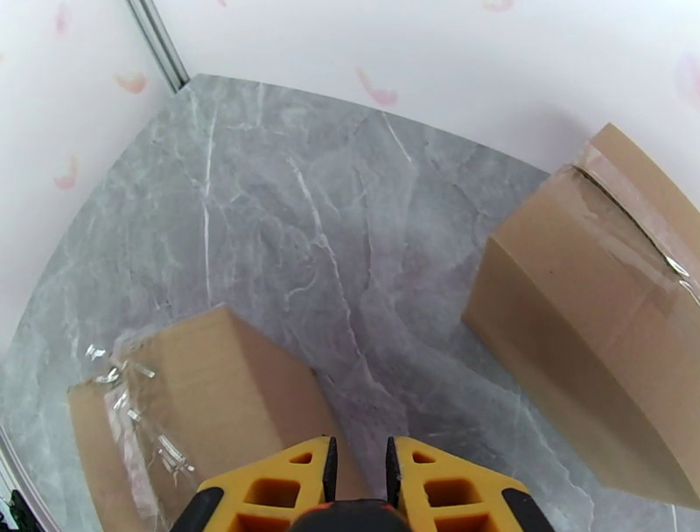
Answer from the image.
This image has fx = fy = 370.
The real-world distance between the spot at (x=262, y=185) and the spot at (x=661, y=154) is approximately 43.8 cm.
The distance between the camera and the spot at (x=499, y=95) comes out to 33.0 cm.
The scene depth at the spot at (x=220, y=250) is 37.4 cm.
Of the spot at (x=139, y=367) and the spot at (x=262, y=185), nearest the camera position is the spot at (x=139, y=367).
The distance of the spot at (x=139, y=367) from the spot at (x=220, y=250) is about 23.3 cm.
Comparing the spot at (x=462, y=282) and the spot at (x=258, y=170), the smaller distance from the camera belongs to the spot at (x=462, y=282).
